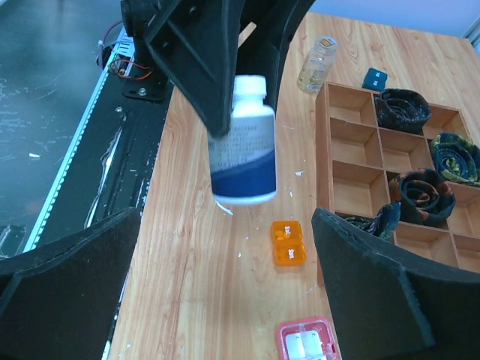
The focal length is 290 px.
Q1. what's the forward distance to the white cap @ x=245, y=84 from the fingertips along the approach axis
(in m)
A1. 0.090 m.

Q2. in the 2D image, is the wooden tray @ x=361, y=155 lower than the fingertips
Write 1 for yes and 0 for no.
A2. 0.

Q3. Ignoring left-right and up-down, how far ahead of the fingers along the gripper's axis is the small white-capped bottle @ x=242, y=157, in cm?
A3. 5.5 cm.

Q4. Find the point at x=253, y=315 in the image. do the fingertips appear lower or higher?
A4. Higher.

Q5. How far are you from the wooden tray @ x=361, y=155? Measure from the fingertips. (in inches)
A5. 16.4 in.

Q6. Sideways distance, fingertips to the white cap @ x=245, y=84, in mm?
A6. Right by 12 mm.

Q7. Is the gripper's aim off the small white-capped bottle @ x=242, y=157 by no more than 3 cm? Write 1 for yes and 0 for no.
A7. 1

